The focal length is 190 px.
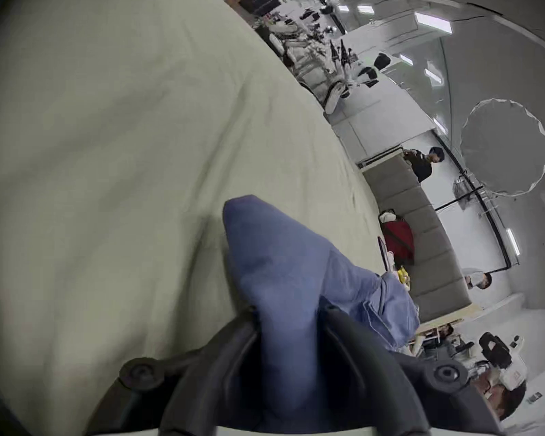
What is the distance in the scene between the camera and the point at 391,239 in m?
0.871

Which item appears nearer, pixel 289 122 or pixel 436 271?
pixel 289 122

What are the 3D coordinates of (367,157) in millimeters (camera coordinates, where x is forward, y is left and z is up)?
(2647, -1438, 941)

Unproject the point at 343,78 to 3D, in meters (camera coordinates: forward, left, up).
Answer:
(1.913, -0.838, 1.749)

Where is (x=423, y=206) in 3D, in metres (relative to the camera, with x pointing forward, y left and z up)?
(0.928, -0.904, 0.067)

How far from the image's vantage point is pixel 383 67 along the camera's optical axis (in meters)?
1.757

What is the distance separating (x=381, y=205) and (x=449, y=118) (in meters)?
8.959

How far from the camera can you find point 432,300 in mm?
703

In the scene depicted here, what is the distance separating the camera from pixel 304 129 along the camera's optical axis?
407 millimetres

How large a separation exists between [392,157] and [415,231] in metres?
0.623

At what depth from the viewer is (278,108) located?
1.038 feet

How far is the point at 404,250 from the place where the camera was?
82.0 centimetres

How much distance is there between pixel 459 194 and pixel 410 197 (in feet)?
20.453

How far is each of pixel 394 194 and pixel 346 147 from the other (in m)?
2.123

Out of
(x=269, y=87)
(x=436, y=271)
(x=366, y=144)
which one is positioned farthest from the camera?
(x=366, y=144)

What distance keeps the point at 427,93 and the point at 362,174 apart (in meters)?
8.952

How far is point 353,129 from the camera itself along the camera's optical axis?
287.9 centimetres

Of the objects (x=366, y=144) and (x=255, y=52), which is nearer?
(x=255, y=52)

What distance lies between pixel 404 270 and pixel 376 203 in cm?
48.7

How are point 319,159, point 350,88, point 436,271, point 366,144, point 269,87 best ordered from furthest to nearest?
1. point 366,144
2. point 350,88
3. point 436,271
4. point 319,159
5. point 269,87

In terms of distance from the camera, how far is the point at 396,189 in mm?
1096

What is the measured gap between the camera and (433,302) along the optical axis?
2.274 feet
